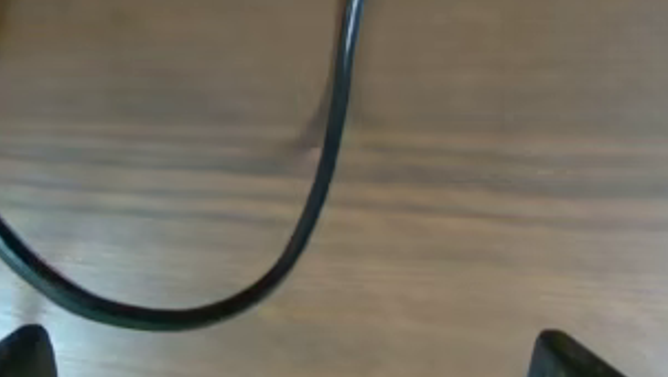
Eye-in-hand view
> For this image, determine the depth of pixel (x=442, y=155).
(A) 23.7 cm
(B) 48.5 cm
(A)
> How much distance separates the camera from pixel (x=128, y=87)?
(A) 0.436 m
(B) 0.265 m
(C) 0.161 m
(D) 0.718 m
(B)
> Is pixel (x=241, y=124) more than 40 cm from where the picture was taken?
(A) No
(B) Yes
(A)
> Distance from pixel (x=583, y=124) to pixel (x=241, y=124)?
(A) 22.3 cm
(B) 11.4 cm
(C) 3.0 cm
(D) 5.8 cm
(B)
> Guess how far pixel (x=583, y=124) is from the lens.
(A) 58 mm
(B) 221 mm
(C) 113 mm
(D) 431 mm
(B)
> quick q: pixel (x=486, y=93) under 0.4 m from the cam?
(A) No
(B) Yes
(B)
